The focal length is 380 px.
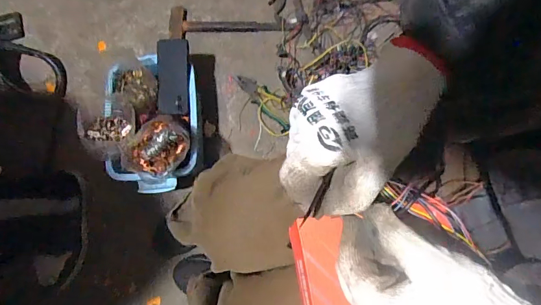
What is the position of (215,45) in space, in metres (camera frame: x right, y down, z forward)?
(-0.140, -0.272, 0.963)

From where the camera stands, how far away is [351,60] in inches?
35.73

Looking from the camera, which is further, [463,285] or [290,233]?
[290,233]

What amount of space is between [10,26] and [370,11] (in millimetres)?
910

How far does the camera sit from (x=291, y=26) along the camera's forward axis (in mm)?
963

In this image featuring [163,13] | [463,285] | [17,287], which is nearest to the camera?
[463,285]

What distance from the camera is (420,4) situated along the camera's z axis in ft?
0.93

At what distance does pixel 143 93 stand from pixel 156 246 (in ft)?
1.15

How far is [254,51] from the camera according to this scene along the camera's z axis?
0.96 m

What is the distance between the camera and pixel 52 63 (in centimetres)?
95.4

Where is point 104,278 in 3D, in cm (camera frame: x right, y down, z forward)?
(-38.1, 28.8, 87.2)

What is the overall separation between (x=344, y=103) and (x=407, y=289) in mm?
130

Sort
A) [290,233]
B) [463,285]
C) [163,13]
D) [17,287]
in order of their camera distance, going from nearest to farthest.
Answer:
[463,285], [290,233], [17,287], [163,13]

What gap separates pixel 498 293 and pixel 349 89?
0.531ft

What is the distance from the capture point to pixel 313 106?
26.4cm

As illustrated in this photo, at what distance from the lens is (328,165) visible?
25.7 cm

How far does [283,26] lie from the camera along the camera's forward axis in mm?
964

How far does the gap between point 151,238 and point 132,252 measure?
5.5cm

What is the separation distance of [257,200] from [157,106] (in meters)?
0.46

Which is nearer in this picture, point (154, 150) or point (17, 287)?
point (154, 150)

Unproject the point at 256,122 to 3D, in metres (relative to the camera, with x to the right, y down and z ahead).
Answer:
(-0.034, -0.074, 0.930)

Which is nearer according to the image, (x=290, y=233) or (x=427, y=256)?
(x=427, y=256)

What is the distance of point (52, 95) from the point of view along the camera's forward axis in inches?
37.56
